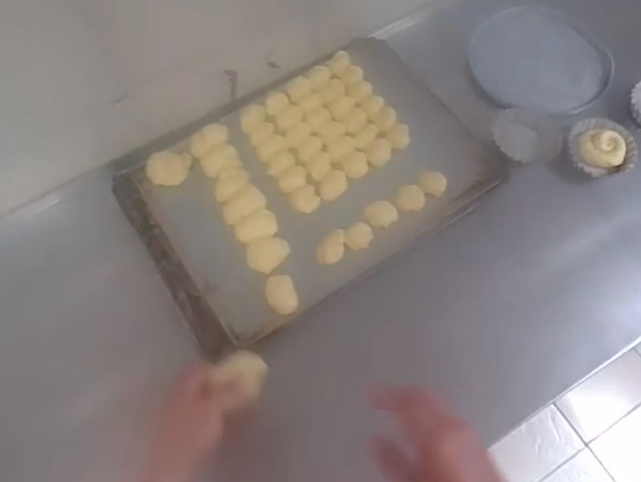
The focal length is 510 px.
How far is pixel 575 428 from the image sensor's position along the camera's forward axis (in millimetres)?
1374

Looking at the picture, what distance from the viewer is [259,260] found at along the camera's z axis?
0.690 m

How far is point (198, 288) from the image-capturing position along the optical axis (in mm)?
690

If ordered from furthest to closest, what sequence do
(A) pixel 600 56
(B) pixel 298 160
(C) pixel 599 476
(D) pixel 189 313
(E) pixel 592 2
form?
(C) pixel 599 476 → (E) pixel 592 2 → (A) pixel 600 56 → (B) pixel 298 160 → (D) pixel 189 313

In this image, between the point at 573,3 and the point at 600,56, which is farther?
the point at 573,3

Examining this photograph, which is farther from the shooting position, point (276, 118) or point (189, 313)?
point (276, 118)

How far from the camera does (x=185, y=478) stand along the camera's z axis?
1.531 ft

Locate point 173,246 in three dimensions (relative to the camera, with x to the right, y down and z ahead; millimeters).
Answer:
(-206, 7, 718)

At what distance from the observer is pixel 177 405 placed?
1.674 ft

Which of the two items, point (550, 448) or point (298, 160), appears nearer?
point (298, 160)

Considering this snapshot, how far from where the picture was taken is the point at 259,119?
31.04 inches

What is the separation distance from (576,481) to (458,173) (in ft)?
3.418

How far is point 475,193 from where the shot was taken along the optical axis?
2.440 ft

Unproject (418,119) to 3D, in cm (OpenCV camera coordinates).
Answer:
(14.9, -18.5, 78.0)

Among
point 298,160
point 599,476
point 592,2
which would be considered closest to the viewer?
point 298,160

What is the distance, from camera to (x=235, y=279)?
684mm

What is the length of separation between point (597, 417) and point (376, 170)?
1085 mm

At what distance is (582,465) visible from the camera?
135.2 cm

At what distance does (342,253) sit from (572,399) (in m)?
1.031

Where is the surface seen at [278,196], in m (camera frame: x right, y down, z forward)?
(-0.060, -0.063, 0.734)

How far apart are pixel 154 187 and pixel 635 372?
1378 millimetres

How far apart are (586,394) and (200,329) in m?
1.175

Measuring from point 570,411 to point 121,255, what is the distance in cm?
121.0
